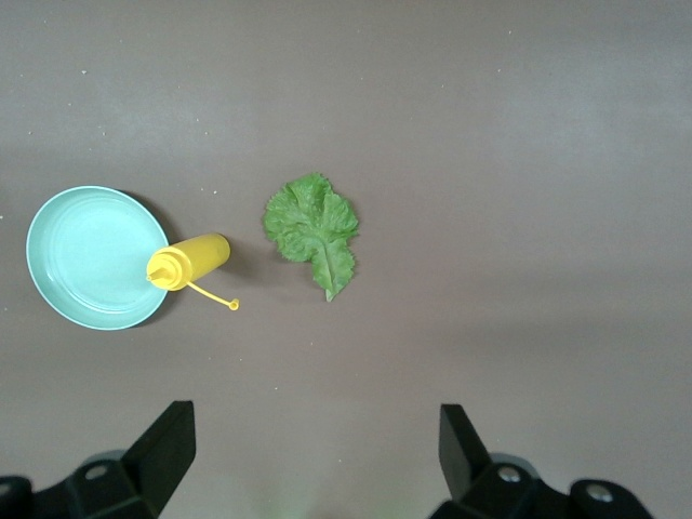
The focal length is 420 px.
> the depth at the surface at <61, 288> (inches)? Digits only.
22.9
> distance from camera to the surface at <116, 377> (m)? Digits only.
0.619
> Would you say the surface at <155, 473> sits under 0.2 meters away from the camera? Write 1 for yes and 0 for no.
1
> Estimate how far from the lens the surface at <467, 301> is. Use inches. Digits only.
22.9
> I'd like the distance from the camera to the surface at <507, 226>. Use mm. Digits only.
560
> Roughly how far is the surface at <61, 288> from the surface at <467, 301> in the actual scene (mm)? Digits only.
570
